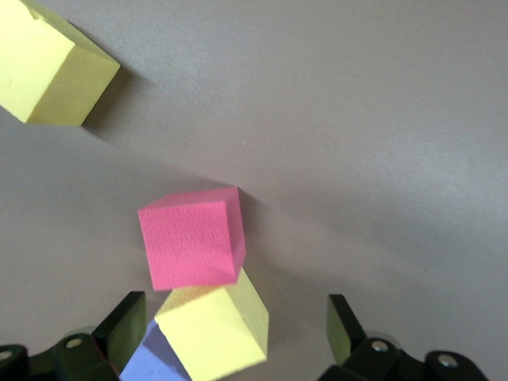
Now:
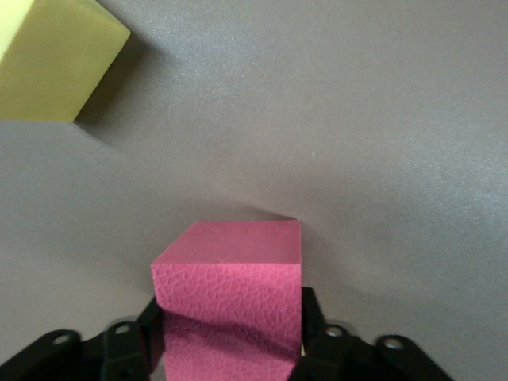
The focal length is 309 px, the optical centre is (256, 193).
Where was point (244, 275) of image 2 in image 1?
[195, 212]
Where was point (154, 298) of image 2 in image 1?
[141, 234]
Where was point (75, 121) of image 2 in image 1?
[82, 125]
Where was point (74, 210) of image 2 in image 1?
[81, 188]
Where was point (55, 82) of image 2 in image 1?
[72, 100]
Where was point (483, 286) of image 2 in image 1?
[359, 226]
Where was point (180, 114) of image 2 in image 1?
[155, 119]
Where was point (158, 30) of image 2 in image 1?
[138, 63]
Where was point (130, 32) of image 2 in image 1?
[120, 65]
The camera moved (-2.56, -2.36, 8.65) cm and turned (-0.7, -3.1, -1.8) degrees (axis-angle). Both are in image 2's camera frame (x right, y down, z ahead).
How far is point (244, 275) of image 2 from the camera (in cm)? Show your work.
In image 1: (195, 212)
Lens distortion: small
With the camera's turn undone = (195, 212) rotated by (0.7, 3.1, 1.8) degrees = (212, 206)
Disparity in y = 206 − 275 = -69 px
Pixels from centre = 206 − 193 = 13 px
Depth = (focal length × move down − pixels from centre × move ahead) / disparity = (309 × (-2.36) − 13 × 8.65) / (-69) = (-729.24 − 112.45) / (-69) = -841.69 / (-69) = 12.2 cm
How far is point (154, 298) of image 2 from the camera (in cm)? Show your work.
In image 1: (141, 234)
Lens distortion: small
With the camera's turn undone = (141, 234) rotated by (0.7, 3.1, 1.8) degrees = (159, 226)
Disparity in y = 226 − 298 = -72 px
Pixels from centre = 226 − 193 = 33 px
Depth = (focal length × move down − pixels from centre × move ahead) / disparity = (309 × (-2.36) − 33 × 8.65) / (-72) = (-729.24 − 285.45) / (-72) = -1014.69 / (-72) = 14.1 cm
